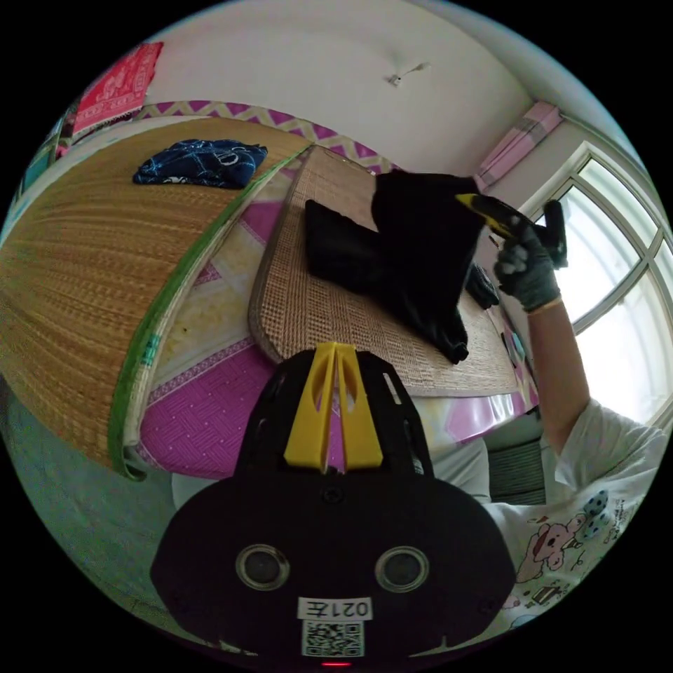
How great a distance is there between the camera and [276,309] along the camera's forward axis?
0.777 ft

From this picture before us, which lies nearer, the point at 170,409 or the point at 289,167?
the point at 170,409

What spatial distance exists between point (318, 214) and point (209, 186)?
246mm

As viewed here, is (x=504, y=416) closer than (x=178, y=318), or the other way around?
(x=178, y=318)

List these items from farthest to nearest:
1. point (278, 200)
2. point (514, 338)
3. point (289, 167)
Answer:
point (514, 338)
point (289, 167)
point (278, 200)

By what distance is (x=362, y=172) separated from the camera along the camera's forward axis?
1165mm

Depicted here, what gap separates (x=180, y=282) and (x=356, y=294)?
270 mm

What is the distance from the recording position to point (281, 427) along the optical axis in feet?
0.231

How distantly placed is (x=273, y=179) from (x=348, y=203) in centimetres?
25.7

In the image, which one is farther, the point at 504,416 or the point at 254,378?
the point at 504,416

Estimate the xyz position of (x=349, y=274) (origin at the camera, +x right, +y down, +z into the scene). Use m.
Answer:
(0.017, -0.116, 0.329)

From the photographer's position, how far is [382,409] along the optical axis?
0.079 m

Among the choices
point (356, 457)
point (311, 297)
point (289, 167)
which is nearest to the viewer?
point (356, 457)

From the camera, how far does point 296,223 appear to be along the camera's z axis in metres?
0.363

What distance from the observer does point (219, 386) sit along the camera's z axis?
18.0cm

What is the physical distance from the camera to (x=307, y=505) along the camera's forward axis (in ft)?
0.142

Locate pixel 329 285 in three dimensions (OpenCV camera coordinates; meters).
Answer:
(-0.016, -0.093, 0.320)

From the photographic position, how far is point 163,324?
156 millimetres

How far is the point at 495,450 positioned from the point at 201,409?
1744mm

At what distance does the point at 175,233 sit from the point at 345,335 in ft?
0.968

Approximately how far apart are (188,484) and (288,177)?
2.521ft

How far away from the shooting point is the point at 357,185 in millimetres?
813

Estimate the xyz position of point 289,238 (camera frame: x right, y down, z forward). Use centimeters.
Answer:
(-9.0, -19.0, 32.8)
